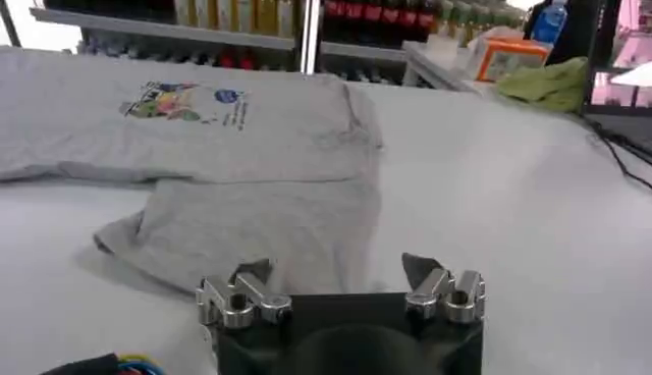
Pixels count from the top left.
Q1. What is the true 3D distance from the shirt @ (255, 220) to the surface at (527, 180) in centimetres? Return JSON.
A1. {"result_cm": 32.3}

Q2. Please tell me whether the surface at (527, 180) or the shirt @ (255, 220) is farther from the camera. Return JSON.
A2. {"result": "surface at (527, 180)"}

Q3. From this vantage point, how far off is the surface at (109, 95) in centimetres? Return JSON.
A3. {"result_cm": 43.9}

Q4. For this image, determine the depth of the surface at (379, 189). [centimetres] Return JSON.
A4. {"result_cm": 34.0}

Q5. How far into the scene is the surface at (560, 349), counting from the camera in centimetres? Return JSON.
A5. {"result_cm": 21.0}

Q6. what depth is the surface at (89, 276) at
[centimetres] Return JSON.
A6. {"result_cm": 21.1}

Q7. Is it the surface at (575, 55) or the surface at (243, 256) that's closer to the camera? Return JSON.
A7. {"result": "surface at (243, 256)"}

